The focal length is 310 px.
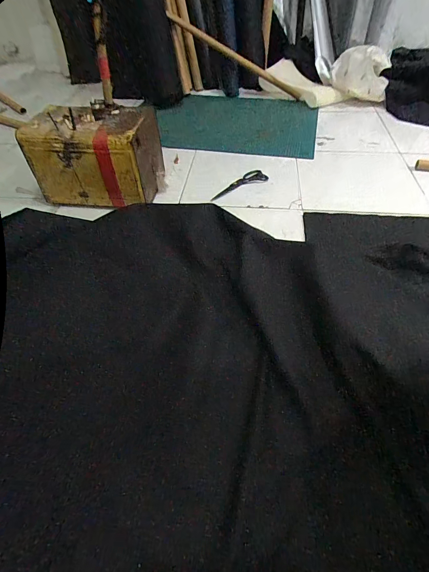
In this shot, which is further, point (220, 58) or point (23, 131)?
point (220, 58)

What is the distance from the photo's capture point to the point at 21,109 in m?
1.458

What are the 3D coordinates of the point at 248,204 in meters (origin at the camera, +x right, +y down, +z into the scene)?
(0.107, -0.260, 1.002)

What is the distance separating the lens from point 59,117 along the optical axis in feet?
2.845

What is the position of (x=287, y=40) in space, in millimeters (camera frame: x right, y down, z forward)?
(446, -1499, 1910)

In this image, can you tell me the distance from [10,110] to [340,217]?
5.032 ft

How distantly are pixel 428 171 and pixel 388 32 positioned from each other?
1.103 m

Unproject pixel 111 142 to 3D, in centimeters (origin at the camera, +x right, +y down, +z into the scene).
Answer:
(-26.8, -37.4, 81.5)

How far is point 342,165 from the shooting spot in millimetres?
1218

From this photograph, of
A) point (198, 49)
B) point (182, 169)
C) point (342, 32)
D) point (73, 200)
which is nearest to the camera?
point (73, 200)

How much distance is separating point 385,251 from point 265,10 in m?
1.757

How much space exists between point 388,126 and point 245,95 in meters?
0.699

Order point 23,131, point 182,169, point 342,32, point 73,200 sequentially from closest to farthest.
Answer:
point 23,131, point 73,200, point 182,169, point 342,32

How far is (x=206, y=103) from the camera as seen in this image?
5.447 ft

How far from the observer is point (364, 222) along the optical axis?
2.969 feet

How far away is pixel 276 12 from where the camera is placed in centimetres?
162.0

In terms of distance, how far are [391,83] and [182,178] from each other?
3.809 feet

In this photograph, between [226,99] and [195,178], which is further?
[226,99]

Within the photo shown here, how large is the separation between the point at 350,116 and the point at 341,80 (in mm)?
216

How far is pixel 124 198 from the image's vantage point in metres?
0.941

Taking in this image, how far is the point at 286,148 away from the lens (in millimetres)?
1896

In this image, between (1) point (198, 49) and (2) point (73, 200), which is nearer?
(2) point (73, 200)

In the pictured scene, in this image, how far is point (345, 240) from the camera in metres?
0.873
